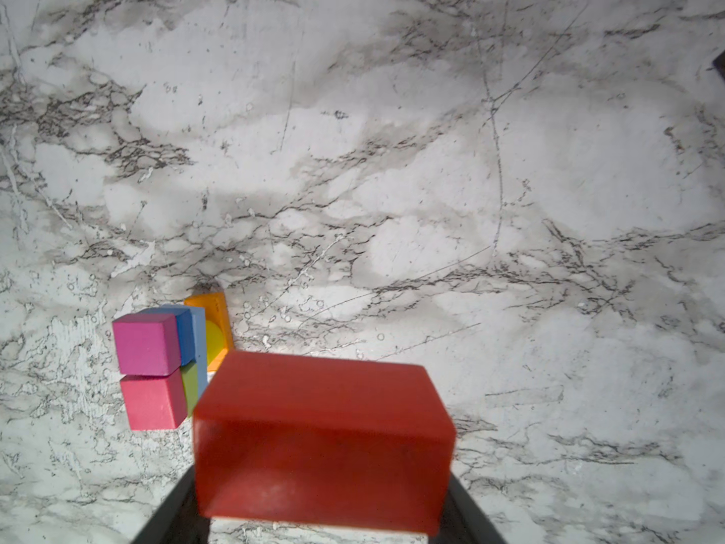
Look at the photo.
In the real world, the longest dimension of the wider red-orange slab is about 6cm.
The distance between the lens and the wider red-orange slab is 7cm.
